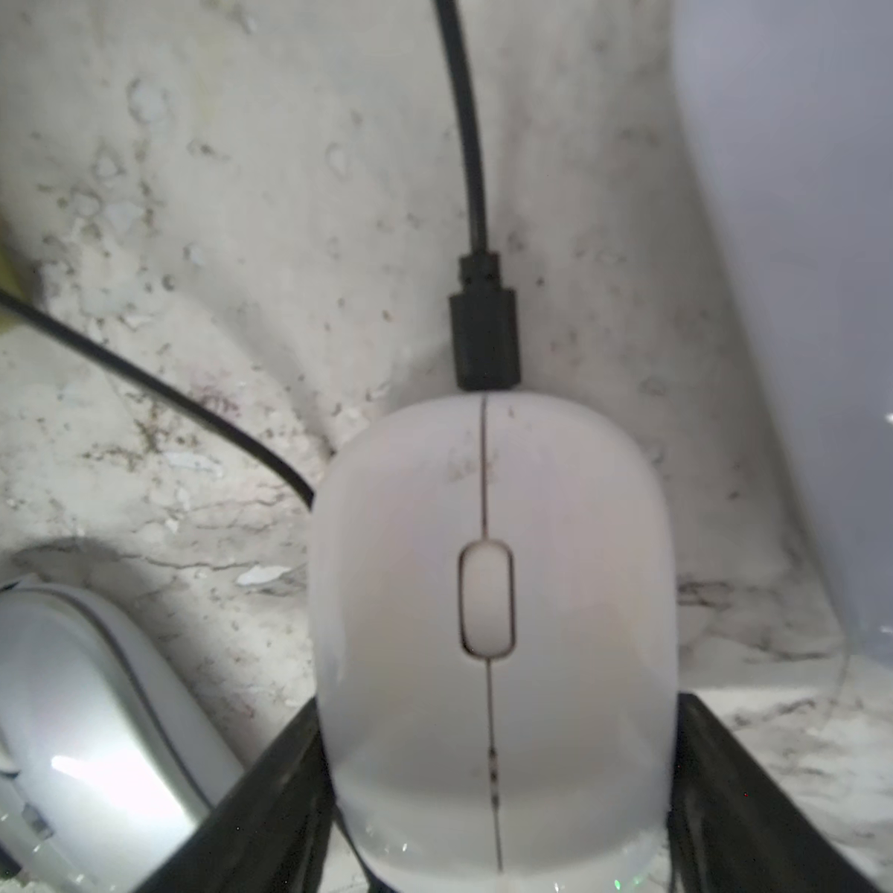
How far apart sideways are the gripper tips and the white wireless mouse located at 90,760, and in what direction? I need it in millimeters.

left: 81 millimeters

